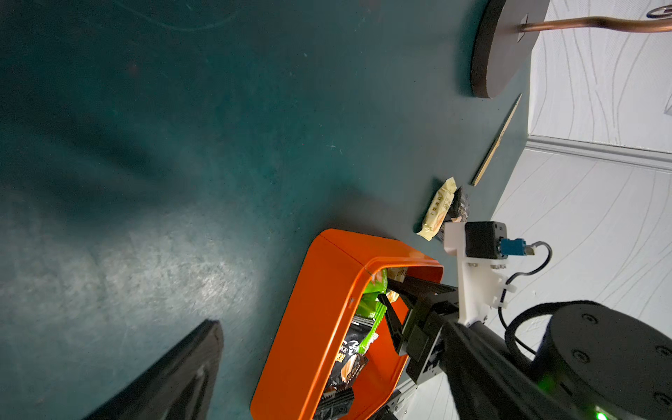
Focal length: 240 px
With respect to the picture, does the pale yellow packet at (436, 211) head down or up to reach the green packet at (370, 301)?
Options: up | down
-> down
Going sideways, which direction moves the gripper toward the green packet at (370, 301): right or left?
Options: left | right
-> right
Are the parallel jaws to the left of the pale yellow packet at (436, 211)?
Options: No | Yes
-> Yes
